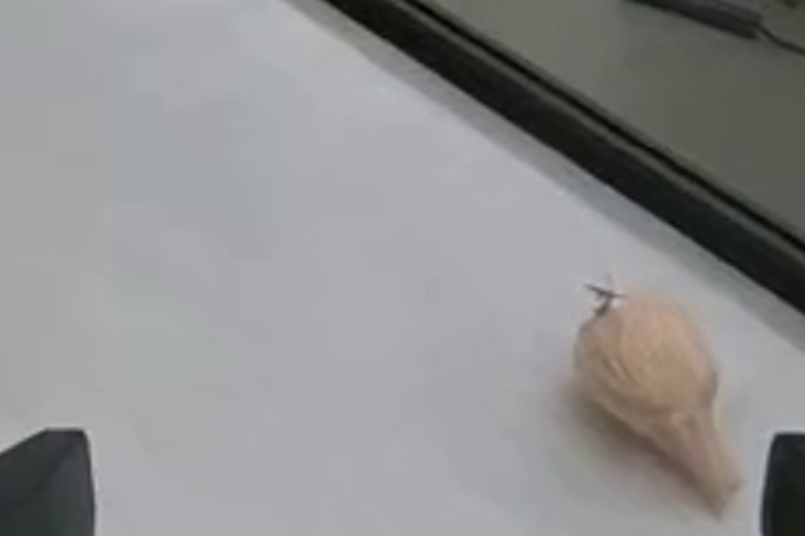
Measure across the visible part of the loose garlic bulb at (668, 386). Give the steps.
Physical size ~ 3.7 cm
Opposite edges: (628, 435), (704, 344)
Size in pixels = sqrt((704 - 628)**2 + (435 - 344)**2) = 119 px
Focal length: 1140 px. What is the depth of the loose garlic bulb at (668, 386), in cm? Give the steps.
Distance = focal length * physical size / size in pixels = 1140 * 3.7 / 119 = 35.4 cm
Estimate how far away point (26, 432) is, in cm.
33.5
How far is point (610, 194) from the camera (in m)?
0.466
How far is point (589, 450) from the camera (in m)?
0.366
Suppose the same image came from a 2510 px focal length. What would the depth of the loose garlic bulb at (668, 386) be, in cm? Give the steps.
Distance = focal length * physical size / size in pixels = 2510 * 3.7 / 119 = 78.0 cm
